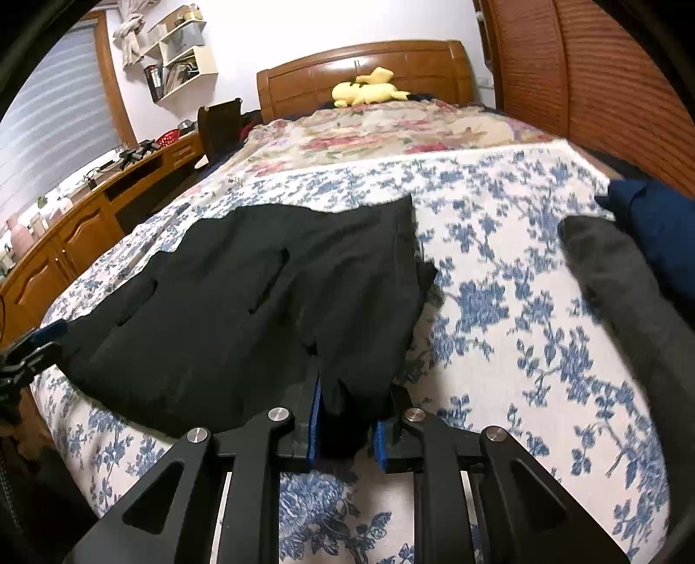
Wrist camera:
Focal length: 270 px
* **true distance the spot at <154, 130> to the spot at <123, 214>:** 95 centimeters
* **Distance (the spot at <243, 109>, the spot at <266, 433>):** 212 centimeters
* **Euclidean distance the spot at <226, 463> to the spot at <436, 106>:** 156 centimeters
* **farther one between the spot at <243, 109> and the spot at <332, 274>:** The spot at <243, 109>
